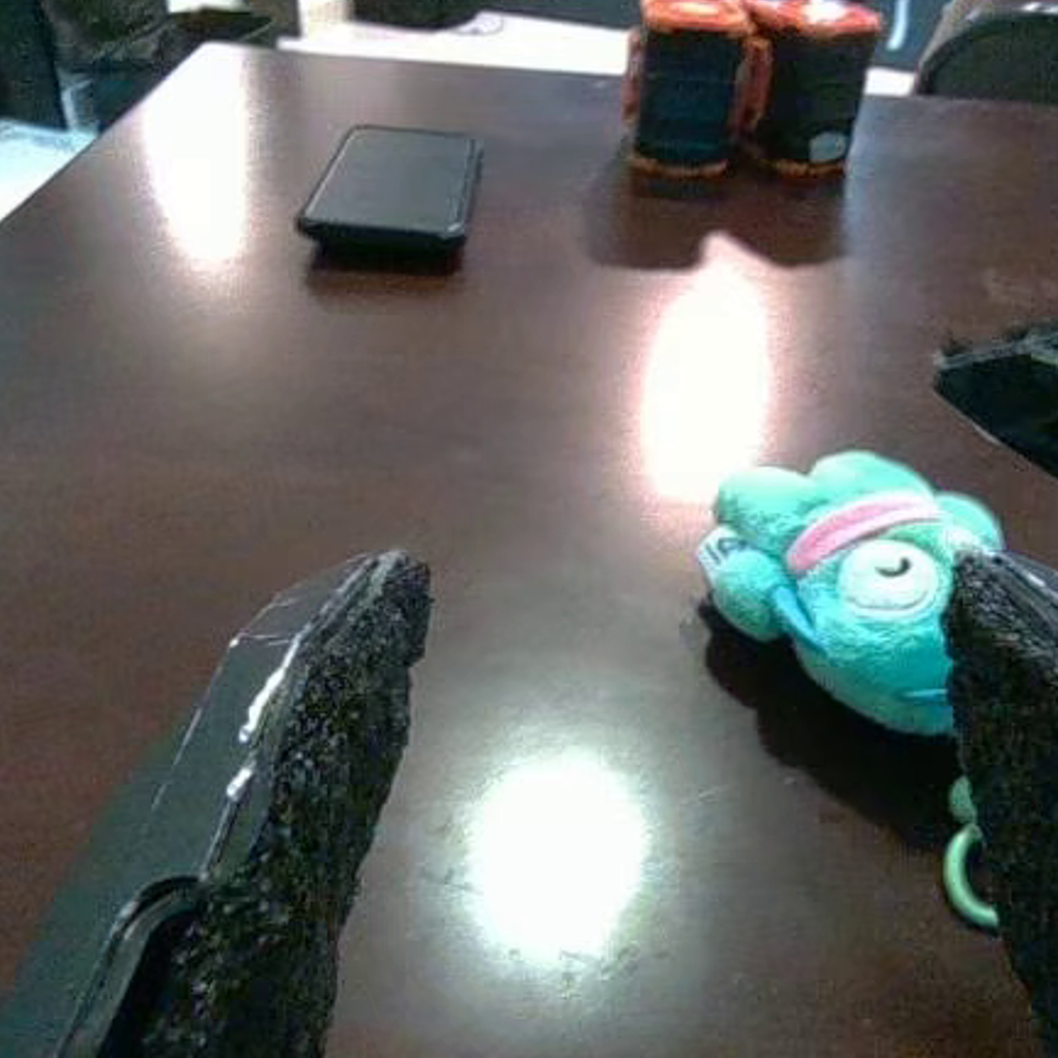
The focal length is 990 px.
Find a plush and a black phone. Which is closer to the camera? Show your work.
Plush: at (831, 558), depth ≈ 23.7 cm
Black phone: at (397, 189), depth ≈ 46.5 cm
Comparison: 23.7 < 46.5
Closer to the camera: plush
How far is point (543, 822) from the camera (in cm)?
21.5
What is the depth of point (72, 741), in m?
0.222
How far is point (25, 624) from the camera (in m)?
0.250
